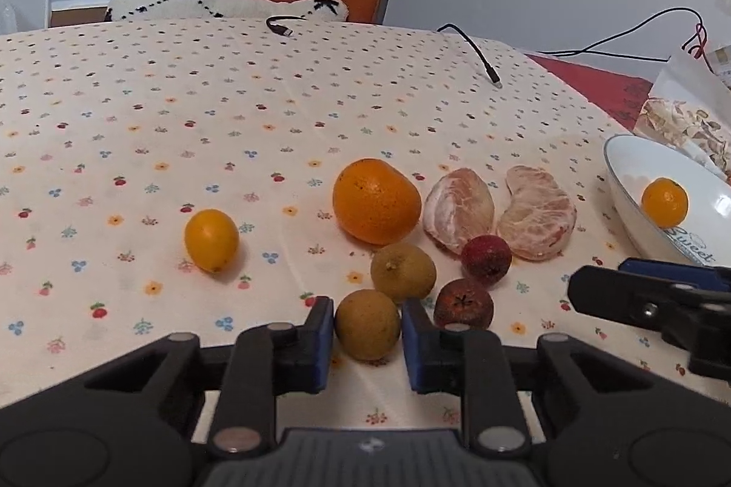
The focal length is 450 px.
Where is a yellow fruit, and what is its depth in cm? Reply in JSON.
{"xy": [211, 240], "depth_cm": 17.6}
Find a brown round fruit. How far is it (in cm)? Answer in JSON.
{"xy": [367, 316], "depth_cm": 14.8}
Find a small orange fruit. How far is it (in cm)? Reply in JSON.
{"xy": [663, 198], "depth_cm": 27.9}
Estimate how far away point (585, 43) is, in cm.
101.0
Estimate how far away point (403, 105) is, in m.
0.358
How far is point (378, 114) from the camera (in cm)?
33.5
